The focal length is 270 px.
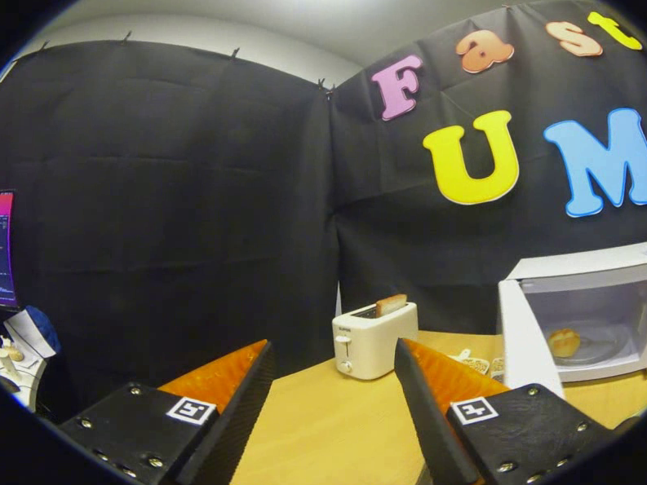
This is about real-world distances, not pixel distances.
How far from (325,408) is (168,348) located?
21.39 inches

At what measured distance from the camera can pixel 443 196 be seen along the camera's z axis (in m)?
0.76

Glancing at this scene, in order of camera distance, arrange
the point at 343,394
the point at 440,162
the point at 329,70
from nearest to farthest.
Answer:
the point at 343,394, the point at 440,162, the point at 329,70

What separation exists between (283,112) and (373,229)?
0.70 meters

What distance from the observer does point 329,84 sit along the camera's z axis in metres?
1.28

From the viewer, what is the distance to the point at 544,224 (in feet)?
1.70

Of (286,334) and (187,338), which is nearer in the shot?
(187,338)

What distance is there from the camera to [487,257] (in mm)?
651

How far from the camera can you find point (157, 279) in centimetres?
68.5

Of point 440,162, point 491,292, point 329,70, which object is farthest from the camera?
point 329,70

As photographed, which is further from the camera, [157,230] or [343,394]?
[157,230]

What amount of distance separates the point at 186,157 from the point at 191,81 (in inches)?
15.98

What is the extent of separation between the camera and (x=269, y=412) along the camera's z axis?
16.53 inches

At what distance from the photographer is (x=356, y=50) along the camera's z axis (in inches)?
73.09

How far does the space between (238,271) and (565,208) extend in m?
0.99

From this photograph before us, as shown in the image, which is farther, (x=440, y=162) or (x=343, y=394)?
(x=440, y=162)

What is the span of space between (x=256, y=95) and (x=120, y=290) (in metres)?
0.99

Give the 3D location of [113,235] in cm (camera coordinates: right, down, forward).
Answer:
(-62.4, -1.9, 61.3)

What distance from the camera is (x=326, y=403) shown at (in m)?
0.43

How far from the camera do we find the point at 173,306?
2.302 ft

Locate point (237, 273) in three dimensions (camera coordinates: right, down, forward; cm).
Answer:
(-28.3, 11.6, 83.7)

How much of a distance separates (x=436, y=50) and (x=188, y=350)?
5.081 ft

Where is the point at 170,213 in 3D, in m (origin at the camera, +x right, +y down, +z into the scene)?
(-0.477, -0.102, 0.729)
